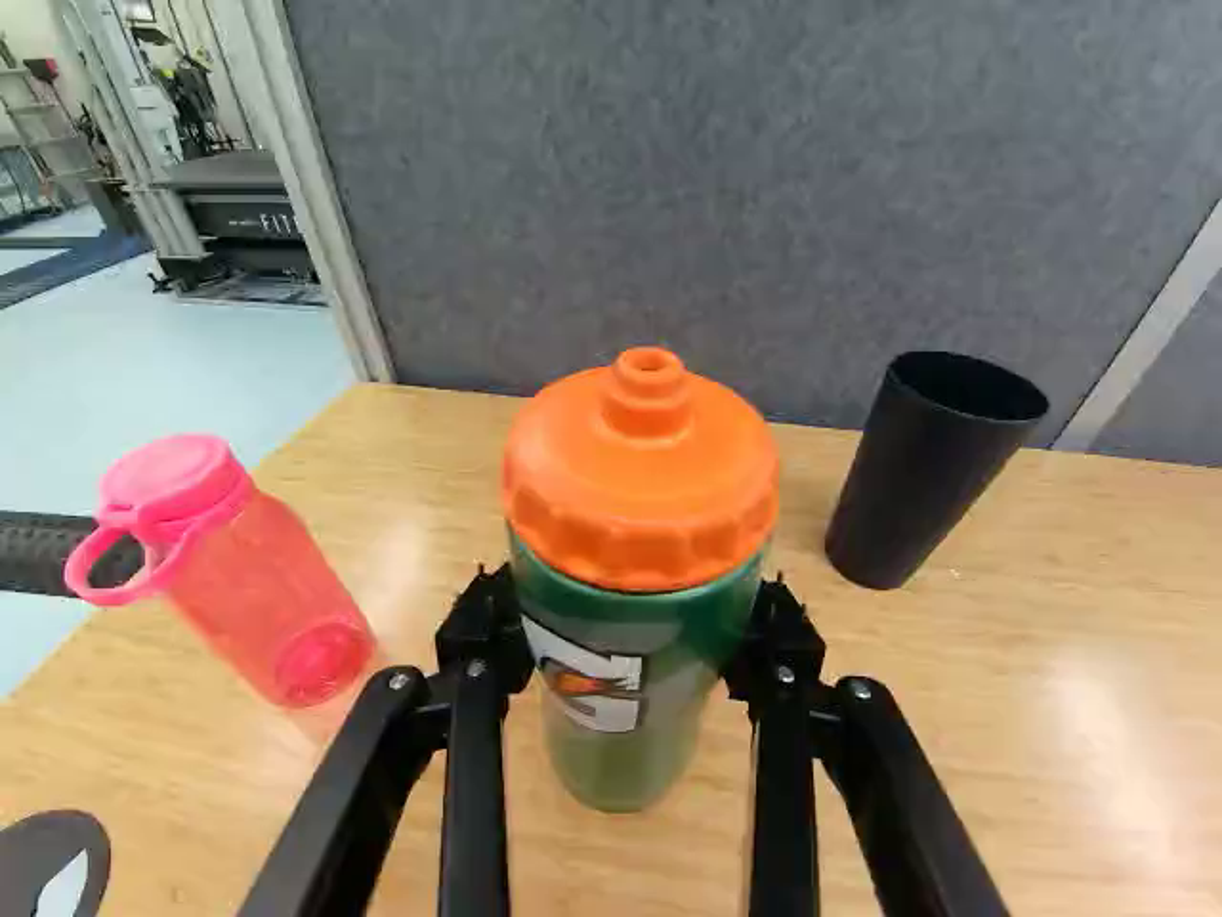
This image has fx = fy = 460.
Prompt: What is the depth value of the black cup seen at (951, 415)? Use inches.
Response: 10.0 inches

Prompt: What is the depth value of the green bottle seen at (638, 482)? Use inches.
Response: 3.7 inches

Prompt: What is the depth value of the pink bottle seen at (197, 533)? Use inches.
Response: 5.9 inches

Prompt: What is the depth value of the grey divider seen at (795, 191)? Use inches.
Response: 16.4 inches

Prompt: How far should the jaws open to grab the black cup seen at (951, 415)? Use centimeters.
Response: 8.3 centimeters

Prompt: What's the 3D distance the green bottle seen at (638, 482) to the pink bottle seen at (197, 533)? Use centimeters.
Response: 15.7 centimeters

